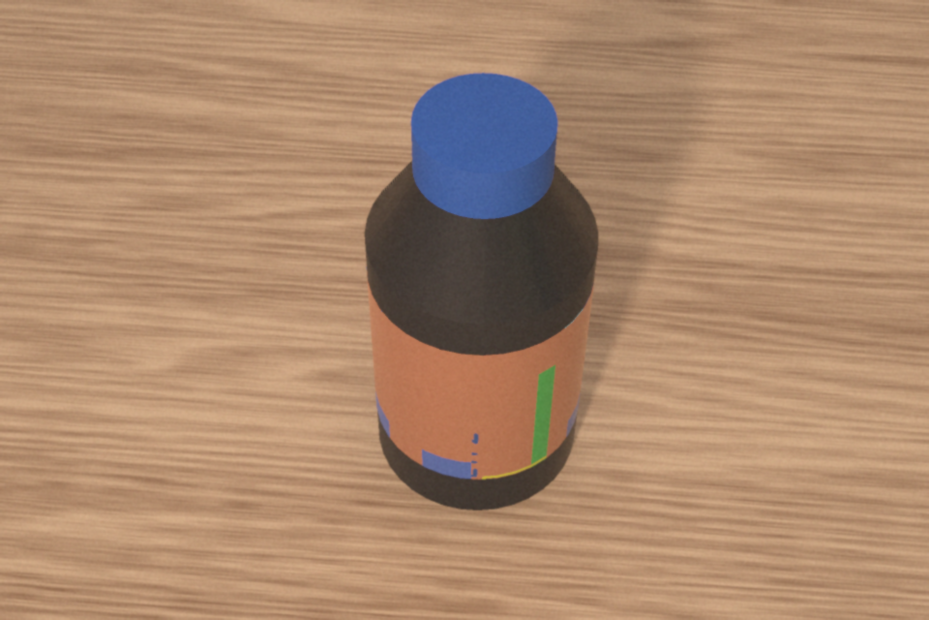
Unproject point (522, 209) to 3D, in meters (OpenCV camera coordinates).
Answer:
(0.012, -0.021, 0.274)

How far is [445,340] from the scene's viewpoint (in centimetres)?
28.8

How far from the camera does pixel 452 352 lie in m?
0.290

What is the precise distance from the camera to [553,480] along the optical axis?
13.60 inches

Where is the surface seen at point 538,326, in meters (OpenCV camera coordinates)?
(0.016, 0.004, 0.287)

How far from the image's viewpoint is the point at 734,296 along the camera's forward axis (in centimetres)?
38.6

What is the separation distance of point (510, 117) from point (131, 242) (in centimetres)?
16.6

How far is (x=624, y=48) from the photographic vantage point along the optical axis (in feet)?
1.494

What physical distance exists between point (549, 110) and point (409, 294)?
48 millimetres

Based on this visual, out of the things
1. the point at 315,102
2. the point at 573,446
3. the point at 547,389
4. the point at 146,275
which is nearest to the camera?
the point at 547,389

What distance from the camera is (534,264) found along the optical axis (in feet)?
0.918

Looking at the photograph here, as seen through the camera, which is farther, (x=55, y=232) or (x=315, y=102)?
(x=315, y=102)

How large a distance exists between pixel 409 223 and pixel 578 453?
0.098 metres

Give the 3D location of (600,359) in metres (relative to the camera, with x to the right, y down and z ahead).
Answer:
(0.038, 0.014, 0.371)

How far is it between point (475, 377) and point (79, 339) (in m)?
0.135

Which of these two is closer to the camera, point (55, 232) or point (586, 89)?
point (55, 232)

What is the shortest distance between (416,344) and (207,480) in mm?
84

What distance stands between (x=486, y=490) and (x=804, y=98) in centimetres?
19.0

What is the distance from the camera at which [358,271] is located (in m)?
0.391

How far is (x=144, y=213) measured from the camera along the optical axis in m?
0.405

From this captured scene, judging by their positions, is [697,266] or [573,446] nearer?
[573,446]

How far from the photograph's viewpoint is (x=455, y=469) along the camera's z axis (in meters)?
0.326

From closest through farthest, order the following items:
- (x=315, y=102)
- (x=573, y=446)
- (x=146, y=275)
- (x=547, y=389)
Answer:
1. (x=547, y=389)
2. (x=573, y=446)
3. (x=146, y=275)
4. (x=315, y=102)
